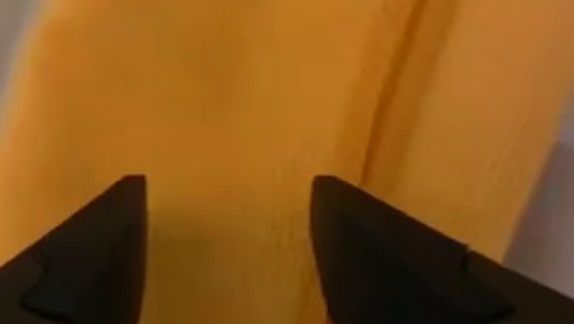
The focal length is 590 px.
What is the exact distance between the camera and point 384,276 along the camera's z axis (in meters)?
0.081

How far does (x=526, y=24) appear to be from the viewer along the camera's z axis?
5.27 inches

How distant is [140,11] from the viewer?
131 mm

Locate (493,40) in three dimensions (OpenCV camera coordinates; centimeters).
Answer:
(4.4, -2.7, 13.4)

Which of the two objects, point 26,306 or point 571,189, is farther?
point 571,189

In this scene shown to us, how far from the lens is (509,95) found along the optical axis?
0.134 metres

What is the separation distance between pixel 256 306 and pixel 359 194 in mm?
46

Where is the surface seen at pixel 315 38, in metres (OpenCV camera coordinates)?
(0.006, -0.028, 0.134)

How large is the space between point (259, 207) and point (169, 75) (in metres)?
0.036

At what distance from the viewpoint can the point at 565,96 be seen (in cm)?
13.4

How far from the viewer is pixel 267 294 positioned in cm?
13.3

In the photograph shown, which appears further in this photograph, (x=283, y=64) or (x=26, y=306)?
(x=283, y=64)

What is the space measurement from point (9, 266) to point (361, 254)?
4.7cm

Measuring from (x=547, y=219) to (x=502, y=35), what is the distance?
40mm

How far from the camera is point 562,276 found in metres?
0.136

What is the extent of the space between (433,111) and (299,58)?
31mm

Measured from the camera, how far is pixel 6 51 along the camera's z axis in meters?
0.138

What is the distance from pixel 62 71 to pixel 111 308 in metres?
0.076

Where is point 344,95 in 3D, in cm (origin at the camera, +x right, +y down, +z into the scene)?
(1.2, -1.5, 13.4)

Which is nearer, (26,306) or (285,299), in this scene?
(26,306)

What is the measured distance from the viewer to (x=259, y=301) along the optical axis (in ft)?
0.435
